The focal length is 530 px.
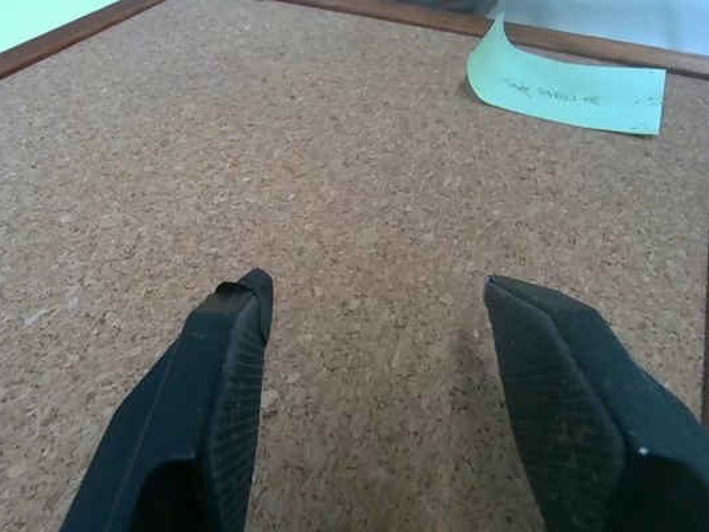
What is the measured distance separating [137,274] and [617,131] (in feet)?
0.520

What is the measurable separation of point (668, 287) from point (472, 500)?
75 millimetres

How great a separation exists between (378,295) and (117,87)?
147mm

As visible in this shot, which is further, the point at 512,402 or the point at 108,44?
the point at 108,44

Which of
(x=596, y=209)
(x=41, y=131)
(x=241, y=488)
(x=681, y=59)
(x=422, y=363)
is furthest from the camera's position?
(x=681, y=59)

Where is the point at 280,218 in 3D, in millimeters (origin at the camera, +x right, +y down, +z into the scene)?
(-21, -13, 145)

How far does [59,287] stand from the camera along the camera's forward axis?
12.6cm

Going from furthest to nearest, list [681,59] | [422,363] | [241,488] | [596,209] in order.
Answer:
1. [681,59]
2. [596,209]
3. [422,363]
4. [241,488]

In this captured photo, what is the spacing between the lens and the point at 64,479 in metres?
0.094

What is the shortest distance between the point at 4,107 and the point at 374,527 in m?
0.199

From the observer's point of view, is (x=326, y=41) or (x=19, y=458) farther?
(x=326, y=41)

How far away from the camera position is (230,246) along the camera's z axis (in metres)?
0.137

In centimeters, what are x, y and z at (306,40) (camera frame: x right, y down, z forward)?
(-2.2, -10.2, 23.0)

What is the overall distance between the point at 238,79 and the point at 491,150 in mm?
104

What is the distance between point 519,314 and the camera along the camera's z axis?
0.099 meters

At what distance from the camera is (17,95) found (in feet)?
0.643

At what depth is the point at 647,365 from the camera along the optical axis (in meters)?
0.113

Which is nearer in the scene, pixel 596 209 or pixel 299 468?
pixel 299 468

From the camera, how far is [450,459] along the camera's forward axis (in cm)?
9.8

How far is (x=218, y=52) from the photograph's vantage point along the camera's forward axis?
22.1cm

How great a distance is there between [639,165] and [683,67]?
79 mm

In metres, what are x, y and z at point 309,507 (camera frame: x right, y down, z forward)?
(-0.008, 0.042, 0.092)

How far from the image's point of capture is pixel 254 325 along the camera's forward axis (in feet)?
0.331
